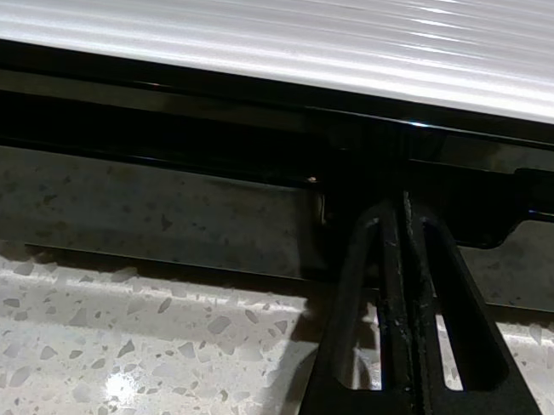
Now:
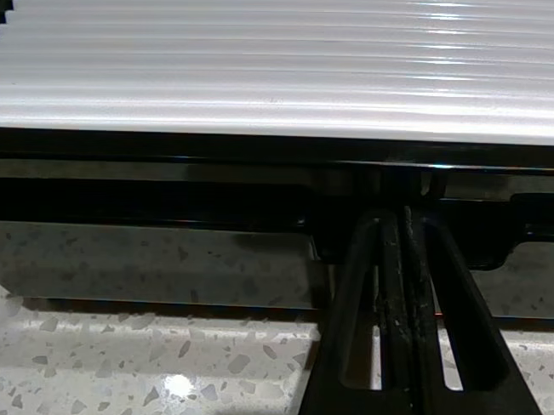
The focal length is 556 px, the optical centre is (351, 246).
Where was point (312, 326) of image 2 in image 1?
[300, 300]
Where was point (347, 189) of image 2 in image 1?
[359, 146]
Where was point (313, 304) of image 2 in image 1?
[303, 272]
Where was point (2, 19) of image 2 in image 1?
out of view
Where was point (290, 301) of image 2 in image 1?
[279, 265]
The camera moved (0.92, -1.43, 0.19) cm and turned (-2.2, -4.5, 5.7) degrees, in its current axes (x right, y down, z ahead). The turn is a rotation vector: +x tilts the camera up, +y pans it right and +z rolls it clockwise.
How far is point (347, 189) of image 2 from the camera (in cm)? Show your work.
In image 1: (359, 146)
Lens distortion: small
With the camera's turn undone = (359, 146) rotated by (2.2, 4.5, -5.7) degrees = (392, 121)
Parallax in y = 121 - 189 = -68 px
Pixels from centre = 121 - 246 = -125 px
Depth = (focal length * move down - pixels from centre * move ahead) / parallax = (556 * (-1.43) - (-125) * 0.19) / (-68) = (-795.08 - (-23.75)) / (-68) = -771.33 / (-68) = 11.3 cm
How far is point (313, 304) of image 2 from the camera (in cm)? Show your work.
In image 1: (303, 272)
Lens distortion: small
With the camera's turn undone = (303, 272) rotated by (2.2, 4.5, -5.7) degrees = (348, 253)
Parallax in y = 253 - 304 = -51 px
Pixels from centre = 253 - 246 = 7 px
Depth = (focal length * move down - pixels from centre * move ahead) / parallax = (556 * (-1.43) - 7 * 0.19) / (-51) = (-795.08 - 1.33) / (-51) = -796.41 / (-51) = 15.6 cm
